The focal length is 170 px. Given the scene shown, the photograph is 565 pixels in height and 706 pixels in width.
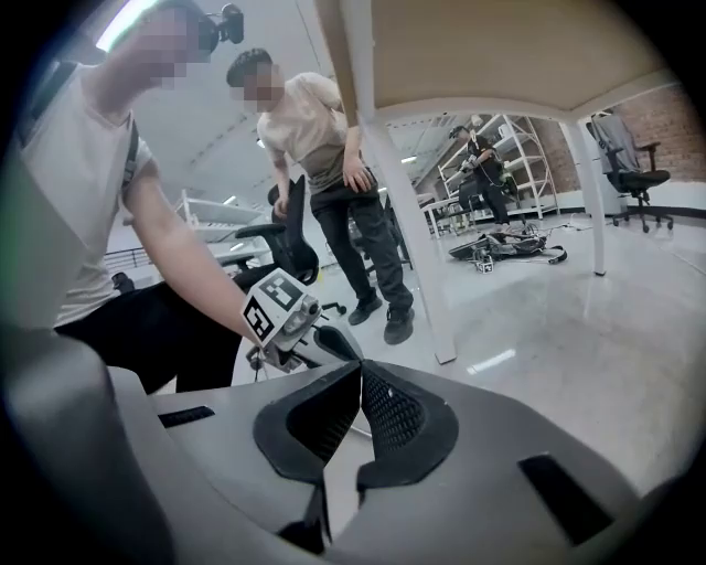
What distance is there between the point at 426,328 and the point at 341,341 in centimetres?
51.6

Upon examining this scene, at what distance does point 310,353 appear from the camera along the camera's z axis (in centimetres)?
19.8

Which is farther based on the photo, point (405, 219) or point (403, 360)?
point (403, 360)

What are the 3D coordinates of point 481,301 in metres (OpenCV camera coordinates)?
(0.551, 0.094, 0.634)

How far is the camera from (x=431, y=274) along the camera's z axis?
384 mm

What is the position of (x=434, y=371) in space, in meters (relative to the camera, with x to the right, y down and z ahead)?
(0.222, 0.259, 0.418)

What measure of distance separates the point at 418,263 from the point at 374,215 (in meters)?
0.451

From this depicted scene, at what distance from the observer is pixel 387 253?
0.750 meters

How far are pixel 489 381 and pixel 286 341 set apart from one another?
18.02 inches

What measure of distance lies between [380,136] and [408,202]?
183 millimetres

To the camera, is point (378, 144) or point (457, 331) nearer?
point (378, 144)

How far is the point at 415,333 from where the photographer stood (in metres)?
0.629

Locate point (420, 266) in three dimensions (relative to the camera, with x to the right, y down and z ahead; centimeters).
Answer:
(15.4, -3.3, 38.3)

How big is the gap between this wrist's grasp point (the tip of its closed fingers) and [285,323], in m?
0.116

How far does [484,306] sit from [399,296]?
1.218 feet

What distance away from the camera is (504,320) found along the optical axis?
46.6cm

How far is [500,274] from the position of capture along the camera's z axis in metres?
0.777

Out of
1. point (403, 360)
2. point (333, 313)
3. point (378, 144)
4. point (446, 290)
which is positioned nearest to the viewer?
point (378, 144)

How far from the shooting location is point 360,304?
0.981m

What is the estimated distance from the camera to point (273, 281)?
204 millimetres

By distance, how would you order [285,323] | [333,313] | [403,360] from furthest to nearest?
[333,313]
[403,360]
[285,323]

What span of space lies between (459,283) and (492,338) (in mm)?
541

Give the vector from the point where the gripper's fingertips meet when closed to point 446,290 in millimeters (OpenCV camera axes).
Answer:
(517, 5, 775)

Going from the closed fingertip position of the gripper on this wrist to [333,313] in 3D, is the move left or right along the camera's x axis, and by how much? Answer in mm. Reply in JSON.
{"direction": "left", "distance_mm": 156}

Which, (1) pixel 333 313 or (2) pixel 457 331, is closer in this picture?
(2) pixel 457 331

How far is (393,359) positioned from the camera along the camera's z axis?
21.19 inches

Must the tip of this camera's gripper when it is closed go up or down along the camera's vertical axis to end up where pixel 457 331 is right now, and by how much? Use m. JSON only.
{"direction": "down", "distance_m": 0.130}
